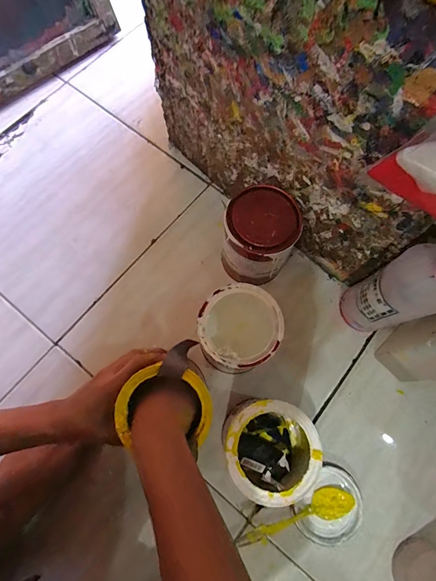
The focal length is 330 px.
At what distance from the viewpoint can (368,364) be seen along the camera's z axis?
540 mm

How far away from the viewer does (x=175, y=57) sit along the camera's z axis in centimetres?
43.8

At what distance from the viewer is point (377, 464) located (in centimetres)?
49.9

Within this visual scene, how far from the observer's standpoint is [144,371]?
38.6 centimetres

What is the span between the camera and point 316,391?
1.747 ft

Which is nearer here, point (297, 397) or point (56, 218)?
point (297, 397)

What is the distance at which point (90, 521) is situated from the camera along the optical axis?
0.460m

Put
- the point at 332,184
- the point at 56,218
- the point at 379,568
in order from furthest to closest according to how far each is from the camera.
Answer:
the point at 56,218, the point at 379,568, the point at 332,184

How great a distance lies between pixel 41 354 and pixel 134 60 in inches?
25.16

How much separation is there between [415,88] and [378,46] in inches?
1.70

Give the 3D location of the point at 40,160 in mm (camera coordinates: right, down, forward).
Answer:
(-349, -257, 647)

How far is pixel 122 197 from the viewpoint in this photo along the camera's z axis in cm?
62.1

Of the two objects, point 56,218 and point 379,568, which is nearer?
point 379,568

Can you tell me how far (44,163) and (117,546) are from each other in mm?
663

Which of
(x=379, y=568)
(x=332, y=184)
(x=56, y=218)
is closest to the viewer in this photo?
(x=332, y=184)

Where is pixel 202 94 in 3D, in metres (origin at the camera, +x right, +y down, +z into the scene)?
(-0.022, -0.269, 0.452)

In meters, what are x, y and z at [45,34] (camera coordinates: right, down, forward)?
(-0.357, -0.528, 0.678)

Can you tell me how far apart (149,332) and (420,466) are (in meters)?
0.468

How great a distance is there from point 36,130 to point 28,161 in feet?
0.248

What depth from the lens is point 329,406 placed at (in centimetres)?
52.6

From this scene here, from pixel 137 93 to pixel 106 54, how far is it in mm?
133

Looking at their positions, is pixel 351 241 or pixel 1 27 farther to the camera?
pixel 1 27

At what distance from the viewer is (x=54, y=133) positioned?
0.666 m
